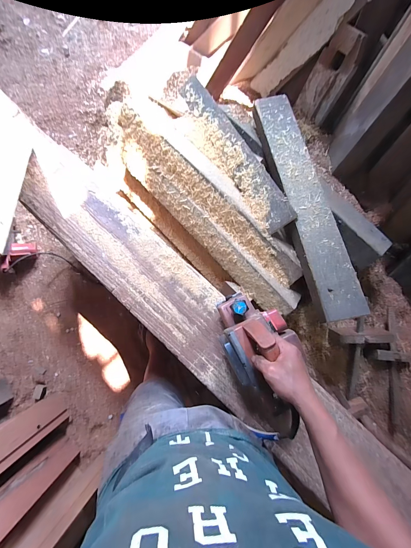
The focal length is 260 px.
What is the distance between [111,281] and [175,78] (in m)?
1.181

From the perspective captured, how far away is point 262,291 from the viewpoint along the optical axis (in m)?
0.750

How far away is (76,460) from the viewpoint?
4.027 ft

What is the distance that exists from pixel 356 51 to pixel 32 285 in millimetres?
1645

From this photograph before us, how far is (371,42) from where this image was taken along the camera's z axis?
0.833 meters

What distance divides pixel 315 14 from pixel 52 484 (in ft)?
6.631

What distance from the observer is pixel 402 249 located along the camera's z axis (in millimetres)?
954

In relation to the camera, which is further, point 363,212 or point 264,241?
point 363,212

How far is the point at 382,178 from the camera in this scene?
90.4cm

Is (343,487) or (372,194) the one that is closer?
(343,487)

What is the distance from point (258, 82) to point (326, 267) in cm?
86.8

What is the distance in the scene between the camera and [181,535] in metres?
0.231

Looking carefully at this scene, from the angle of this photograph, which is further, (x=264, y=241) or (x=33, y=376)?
(x=33, y=376)

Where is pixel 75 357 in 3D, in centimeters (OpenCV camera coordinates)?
(-65.7, 42.0, 129.9)

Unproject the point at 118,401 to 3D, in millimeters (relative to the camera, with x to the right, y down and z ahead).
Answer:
(-432, 634, 1281)

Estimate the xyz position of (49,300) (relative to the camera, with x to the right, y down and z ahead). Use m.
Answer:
(-0.802, 0.137, 1.325)

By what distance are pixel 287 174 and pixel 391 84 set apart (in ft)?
1.221

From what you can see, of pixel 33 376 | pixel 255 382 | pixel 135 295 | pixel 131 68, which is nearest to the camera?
pixel 255 382

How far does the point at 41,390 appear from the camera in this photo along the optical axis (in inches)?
49.57

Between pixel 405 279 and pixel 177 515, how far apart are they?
3.599 feet

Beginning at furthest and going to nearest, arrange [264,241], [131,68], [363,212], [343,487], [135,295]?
[131,68] → [363,212] → [264,241] → [135,295] → [343,487]

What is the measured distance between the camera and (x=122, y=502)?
0.311 m

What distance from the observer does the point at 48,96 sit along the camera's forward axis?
4.975 ft
